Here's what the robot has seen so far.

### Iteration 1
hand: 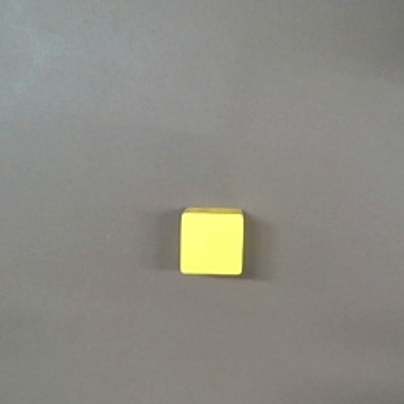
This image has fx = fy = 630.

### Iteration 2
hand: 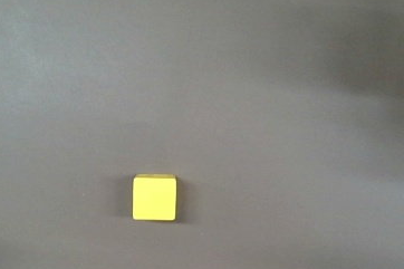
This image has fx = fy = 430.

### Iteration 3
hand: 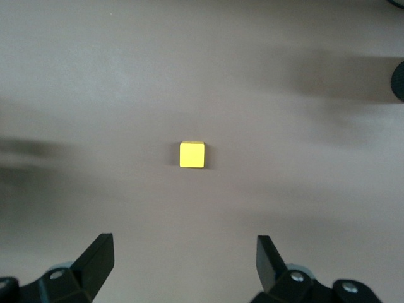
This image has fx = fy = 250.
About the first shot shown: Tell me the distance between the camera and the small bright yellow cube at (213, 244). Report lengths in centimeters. 49.6
